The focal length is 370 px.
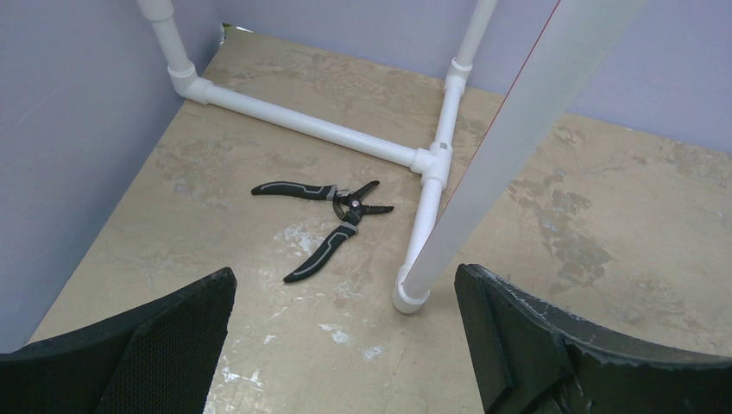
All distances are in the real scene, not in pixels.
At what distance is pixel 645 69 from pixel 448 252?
1.646ft

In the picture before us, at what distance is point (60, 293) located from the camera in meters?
0.37

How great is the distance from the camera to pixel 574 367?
0.227 ft

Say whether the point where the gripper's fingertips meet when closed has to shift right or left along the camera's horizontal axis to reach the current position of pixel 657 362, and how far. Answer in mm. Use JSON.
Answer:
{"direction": "right", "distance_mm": 48}

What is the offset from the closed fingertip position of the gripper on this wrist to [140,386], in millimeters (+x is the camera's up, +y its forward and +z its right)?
(-16, -66, -44)

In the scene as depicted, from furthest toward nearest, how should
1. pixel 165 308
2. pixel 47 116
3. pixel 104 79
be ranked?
pixel 104 79, pixel 47 116, pixel 165 308

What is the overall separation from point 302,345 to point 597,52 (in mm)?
352

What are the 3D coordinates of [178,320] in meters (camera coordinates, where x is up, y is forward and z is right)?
(-0.030, 0.099, -0.052)

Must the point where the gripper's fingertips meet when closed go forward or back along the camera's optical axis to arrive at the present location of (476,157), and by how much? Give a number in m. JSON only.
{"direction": "forward", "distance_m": 0.050}

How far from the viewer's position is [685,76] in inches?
21.43

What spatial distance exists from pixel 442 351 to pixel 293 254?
0.20 meters

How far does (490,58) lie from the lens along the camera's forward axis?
58.2 cm

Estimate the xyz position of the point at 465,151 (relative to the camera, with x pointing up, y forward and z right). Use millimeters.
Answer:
(87, 549, 139)

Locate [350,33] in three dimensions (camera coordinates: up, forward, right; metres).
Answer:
(0.284, 0.591, -0.034)

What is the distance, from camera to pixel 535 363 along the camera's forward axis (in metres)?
0.08

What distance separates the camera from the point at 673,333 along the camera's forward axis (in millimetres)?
450

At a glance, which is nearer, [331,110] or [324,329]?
[324,329]

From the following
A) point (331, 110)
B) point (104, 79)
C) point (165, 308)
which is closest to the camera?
point (165, 308)

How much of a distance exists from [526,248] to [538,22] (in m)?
0.32

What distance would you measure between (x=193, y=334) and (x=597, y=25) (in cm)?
16.3

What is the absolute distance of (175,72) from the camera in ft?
1.56

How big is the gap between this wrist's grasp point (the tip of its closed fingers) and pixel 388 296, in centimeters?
28.3

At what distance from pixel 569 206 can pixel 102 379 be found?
56.5 centimetres

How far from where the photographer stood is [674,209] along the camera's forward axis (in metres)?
0.55

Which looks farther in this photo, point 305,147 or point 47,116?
point 305,147

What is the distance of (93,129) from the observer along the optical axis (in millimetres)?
396

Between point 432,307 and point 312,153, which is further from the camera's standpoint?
point 312,153
